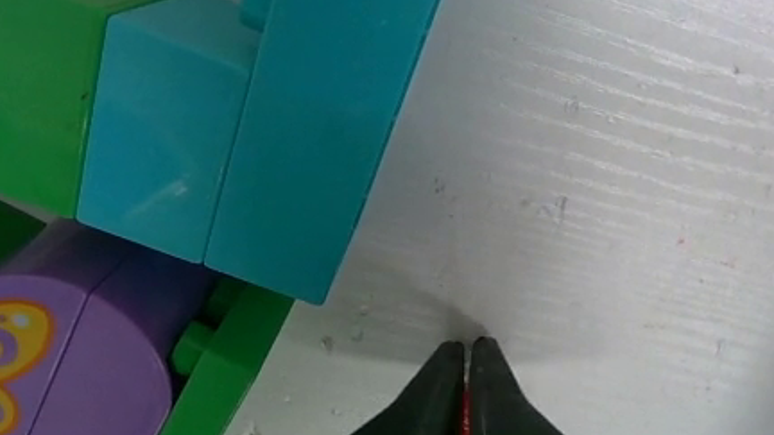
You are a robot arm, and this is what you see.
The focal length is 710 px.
- If the arm carries something sideways from the teal lego @ (344, 11) to the green brick @ (31, 8), which direction does it move across the picture, left or right?
- left
- If the green brick @ (31, 8) tows the teal lego @ (344, 11) behind it, which way is the pair heading in the image, left or right?
- left
